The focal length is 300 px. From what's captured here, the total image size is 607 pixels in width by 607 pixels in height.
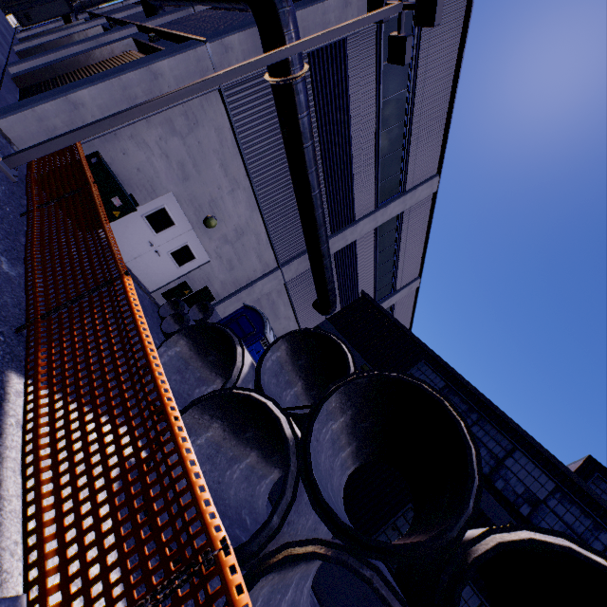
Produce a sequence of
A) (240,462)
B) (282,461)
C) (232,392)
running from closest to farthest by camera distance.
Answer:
(232,392), (240,462), (282,461)

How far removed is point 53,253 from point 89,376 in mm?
2444

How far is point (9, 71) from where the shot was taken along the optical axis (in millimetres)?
11227

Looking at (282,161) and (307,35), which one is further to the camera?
(282,161)

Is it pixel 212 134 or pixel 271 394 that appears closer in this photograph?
pixel 271 394

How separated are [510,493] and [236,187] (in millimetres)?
12789

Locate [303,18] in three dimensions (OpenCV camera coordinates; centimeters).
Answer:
(1, -786, 837)

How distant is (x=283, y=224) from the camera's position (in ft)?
41.2

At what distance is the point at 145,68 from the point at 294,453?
8977 mm

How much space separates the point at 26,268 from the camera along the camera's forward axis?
397 cm

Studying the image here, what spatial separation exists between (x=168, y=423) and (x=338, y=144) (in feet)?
39.2

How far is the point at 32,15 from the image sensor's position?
555 inches

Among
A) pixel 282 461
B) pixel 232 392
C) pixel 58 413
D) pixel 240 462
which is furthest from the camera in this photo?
pixel 282 461

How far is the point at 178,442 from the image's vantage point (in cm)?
222

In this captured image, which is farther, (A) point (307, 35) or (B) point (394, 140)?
(B) point (394, 140)

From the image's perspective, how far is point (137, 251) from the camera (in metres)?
10.1

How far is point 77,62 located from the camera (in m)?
11.3

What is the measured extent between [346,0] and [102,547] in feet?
41.0

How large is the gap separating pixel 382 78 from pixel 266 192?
234 inches

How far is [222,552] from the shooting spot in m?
1.77

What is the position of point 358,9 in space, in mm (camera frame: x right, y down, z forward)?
(1614, -8690, 8984)

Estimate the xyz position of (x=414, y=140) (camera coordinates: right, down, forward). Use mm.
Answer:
(5069, -7398, 13805)

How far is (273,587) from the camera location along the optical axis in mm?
3889
